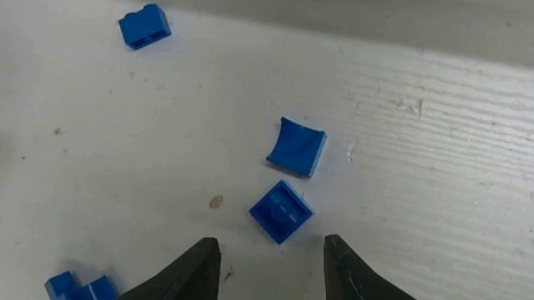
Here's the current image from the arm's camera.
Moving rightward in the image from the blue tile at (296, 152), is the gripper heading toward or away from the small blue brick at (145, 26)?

away from

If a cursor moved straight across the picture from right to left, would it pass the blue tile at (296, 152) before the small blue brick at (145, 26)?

yes

